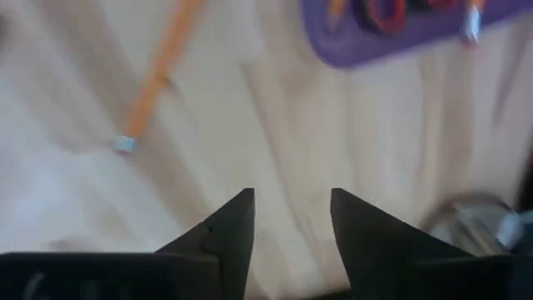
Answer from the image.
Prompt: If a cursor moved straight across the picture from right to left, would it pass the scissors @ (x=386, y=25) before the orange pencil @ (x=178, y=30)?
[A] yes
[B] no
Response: A

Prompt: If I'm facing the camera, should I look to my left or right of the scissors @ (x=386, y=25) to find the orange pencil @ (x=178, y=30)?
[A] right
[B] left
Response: A

